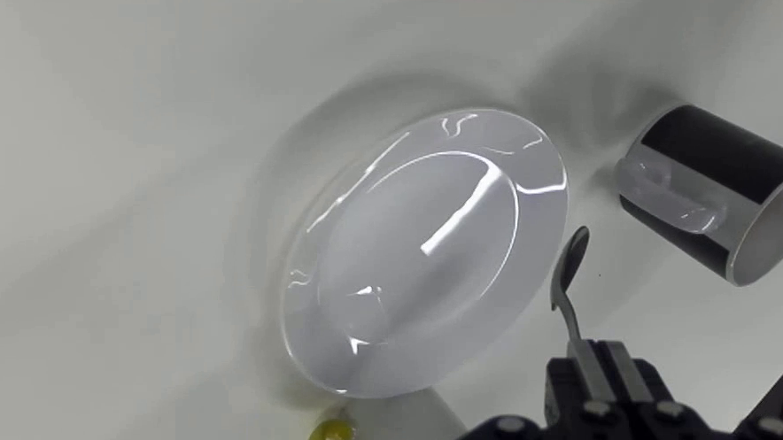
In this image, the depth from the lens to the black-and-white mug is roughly 37 cm.
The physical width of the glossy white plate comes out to 19 cm.
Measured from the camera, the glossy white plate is 35 cm away.
